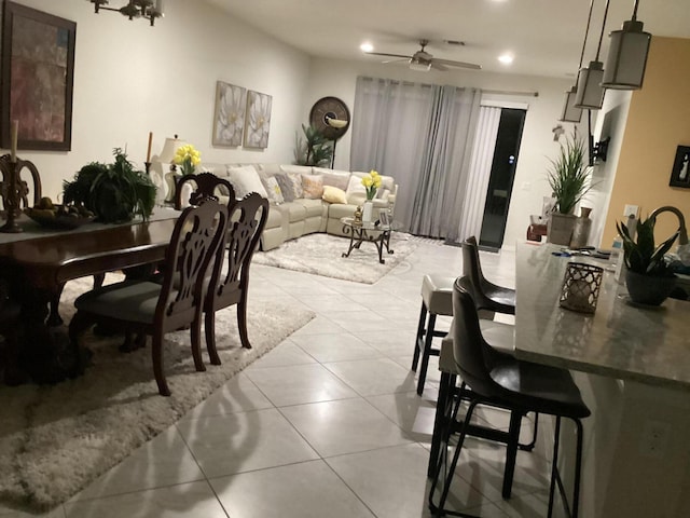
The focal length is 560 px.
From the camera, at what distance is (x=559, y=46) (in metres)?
6.03

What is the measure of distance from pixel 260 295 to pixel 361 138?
501cm

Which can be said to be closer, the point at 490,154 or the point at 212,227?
the point at 212,227

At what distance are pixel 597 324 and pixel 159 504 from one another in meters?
1.59

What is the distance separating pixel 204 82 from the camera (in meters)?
6.27

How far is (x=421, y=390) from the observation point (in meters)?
3.11

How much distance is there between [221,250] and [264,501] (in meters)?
1.35

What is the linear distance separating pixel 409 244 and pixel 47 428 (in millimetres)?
6295

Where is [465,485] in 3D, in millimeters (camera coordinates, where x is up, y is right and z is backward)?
(-926, 493, -2283)

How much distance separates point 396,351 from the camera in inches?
148

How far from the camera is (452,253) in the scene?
7.86 m

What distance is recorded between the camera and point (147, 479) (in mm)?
2055

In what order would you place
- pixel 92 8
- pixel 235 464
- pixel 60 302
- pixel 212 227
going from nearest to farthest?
pixel 235 464
pixel 212 227
pixel 60 302
pixel 92 8

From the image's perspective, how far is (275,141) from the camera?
8.44 meters

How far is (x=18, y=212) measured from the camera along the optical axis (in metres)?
2.83

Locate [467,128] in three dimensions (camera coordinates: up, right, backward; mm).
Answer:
(1994, 1878, -8547)

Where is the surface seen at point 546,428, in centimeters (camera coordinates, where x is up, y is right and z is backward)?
(-88, 105, -290)

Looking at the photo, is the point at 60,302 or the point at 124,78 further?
the point at 124,78

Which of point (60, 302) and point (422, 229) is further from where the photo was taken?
point (422, 229)

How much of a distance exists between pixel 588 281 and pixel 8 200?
2.50 metres

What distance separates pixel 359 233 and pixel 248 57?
8.86 feet

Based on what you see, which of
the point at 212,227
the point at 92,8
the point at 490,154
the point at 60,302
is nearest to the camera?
the point at 212,227

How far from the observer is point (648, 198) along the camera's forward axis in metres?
4.40
